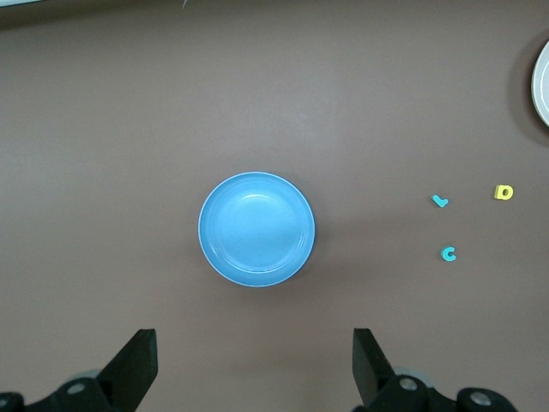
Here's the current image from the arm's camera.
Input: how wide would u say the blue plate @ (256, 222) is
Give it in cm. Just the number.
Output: 19.6
